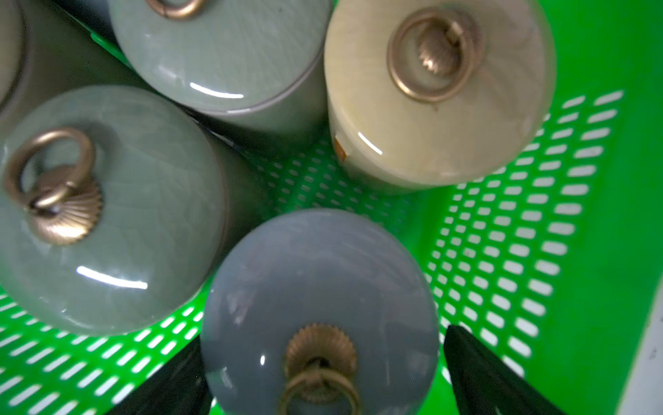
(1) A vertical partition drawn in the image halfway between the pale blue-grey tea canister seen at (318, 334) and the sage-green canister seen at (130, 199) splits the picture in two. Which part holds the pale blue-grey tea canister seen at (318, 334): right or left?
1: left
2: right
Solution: 2
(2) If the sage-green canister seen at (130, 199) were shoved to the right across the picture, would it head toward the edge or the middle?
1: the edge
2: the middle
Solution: 2
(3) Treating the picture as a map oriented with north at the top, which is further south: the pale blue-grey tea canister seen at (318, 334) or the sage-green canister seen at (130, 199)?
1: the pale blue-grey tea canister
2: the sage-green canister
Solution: 1
